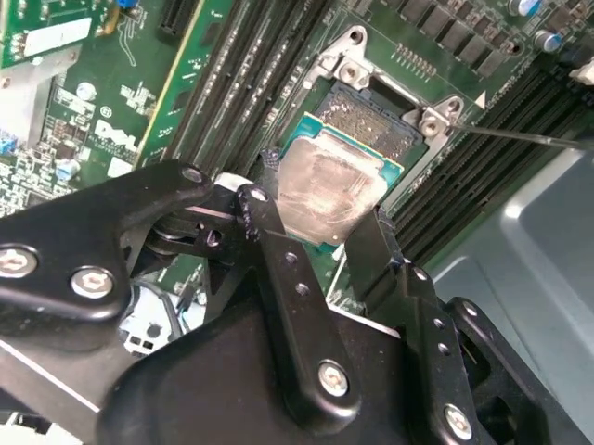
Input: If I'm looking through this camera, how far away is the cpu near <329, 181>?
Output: approximately 14.1 centimeters
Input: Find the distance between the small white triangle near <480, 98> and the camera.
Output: approximately 16.8 centimeters
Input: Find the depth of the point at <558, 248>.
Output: approximately 16.8 centimeters
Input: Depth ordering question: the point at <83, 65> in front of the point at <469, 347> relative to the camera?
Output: no
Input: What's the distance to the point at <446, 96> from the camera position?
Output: approximately 16.8 centimeters
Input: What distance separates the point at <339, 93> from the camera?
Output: approximately 16.4 centimeters
